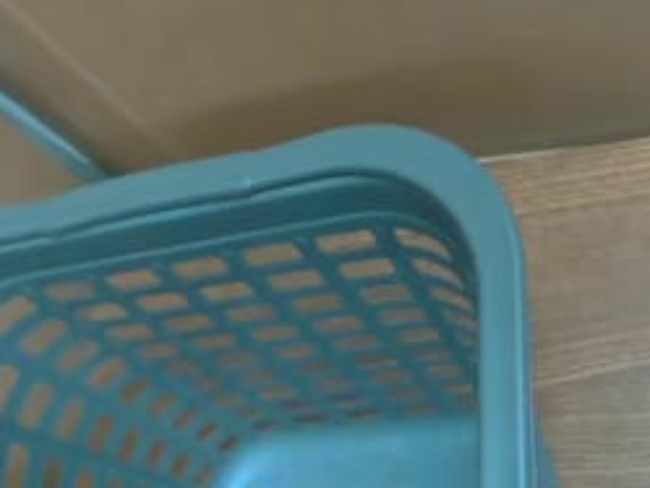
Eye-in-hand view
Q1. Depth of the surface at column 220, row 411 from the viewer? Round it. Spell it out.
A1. fifty-four centimetres

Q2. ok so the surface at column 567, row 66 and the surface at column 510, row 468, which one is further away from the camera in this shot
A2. the surface at column 567, row 66

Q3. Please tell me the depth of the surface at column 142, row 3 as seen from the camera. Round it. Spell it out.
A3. fifty-nine centimetres

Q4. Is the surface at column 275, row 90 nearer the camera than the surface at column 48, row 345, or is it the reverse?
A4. the surface at column 48, row 345

